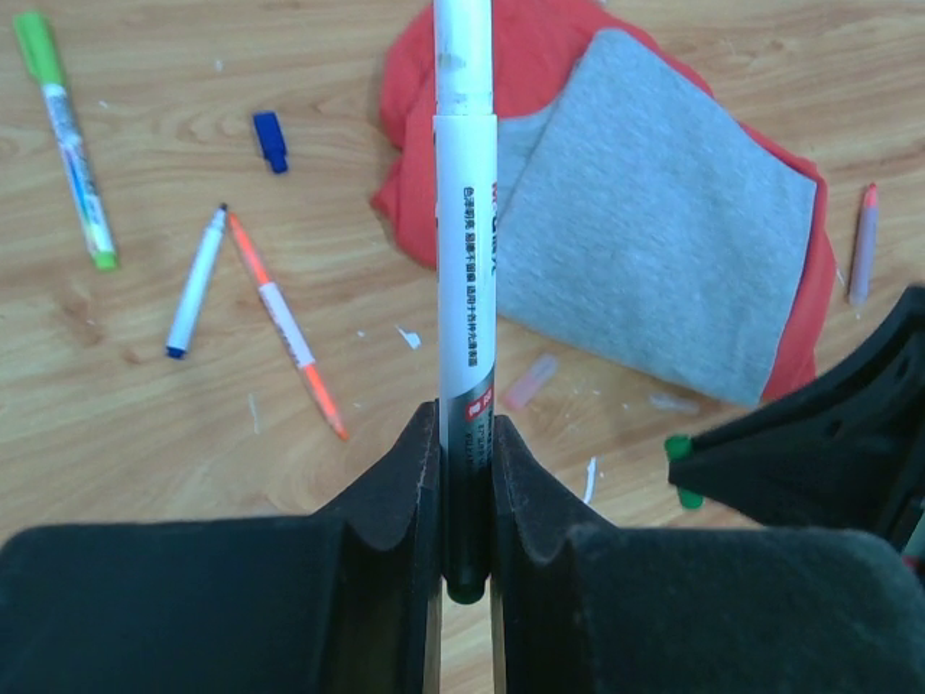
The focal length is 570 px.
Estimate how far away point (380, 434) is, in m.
0.311
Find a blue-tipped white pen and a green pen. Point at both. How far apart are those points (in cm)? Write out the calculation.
Blue-tipped white pen: pixel (200, 273), depth ≈ 29.2 cm
Green pen: pixel (33, 32), depth ≈ 28.7 cm
Difference across the image ≈ 14.9 cm
Depth difference = 29.2 - 28.7 = 0.5 cm
Distance = √(difference across the image² + depth difference²) = √(14.9² + 0.5²) = 14.9 cm
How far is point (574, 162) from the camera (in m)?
0.329
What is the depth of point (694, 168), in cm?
35.1
